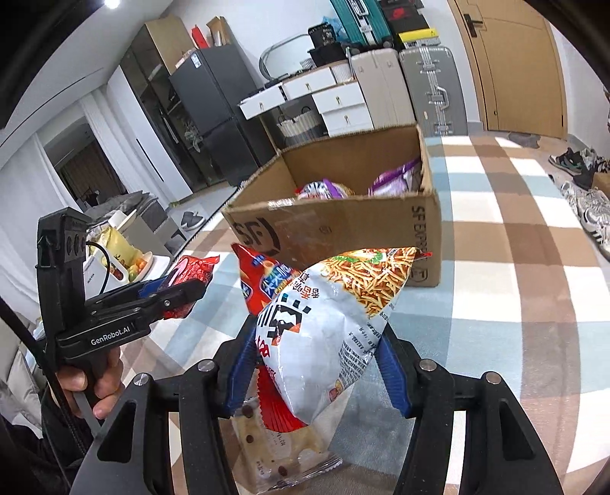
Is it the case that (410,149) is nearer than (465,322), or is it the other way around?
(465,322)

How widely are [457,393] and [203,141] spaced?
260.0 centimetres

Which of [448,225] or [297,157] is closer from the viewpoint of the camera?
[448,225]

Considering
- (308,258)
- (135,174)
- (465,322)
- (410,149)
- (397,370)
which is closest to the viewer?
(397,370)

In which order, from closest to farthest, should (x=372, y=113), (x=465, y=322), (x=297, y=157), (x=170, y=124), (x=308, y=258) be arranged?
1. (x=465, y=322)
2. (x=308, y=258)
3. (x=297, y=157)
4. (x=372, y=113)
5. (x=170, y=124)

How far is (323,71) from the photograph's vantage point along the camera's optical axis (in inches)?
45.96

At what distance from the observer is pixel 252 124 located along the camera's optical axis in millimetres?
1729

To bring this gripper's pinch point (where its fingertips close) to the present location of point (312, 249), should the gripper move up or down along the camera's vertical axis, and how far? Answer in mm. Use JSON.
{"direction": "up", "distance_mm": 49}

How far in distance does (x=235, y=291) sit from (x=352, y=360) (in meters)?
0.24

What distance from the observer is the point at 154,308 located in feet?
0.48

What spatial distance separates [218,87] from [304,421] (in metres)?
2.20

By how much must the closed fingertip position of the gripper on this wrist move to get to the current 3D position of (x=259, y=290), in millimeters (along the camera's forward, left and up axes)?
(85, 54, 11)

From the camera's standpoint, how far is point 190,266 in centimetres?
19.0

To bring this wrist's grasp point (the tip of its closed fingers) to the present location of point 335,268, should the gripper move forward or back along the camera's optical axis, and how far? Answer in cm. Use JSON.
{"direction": "back", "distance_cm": 2.7}

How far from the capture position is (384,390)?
14.8cm

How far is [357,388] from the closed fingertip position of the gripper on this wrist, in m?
0.07

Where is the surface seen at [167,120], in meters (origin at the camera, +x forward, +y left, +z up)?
(1.850, 1.668, 1.599)

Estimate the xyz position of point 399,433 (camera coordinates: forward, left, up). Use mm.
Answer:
(121, -57, -116)

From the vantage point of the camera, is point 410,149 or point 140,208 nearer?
point 410,149

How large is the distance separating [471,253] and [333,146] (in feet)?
0.69

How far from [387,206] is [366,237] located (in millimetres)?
35

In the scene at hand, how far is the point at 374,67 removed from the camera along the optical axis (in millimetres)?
1036

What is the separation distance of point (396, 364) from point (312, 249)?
0.465 feet

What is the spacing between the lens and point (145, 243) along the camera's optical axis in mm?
1096

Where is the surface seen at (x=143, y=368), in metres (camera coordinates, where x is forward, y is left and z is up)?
(0.253, 0.259, -0.156)

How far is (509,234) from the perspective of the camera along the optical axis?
190mm

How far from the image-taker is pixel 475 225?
0.22 m
